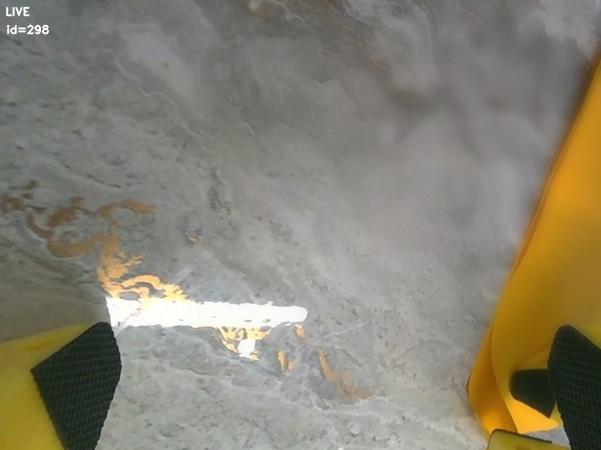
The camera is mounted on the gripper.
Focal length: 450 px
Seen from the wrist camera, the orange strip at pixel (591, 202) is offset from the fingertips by 0.116 m to the right.
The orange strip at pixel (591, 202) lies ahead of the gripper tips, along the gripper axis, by 0.108 m.
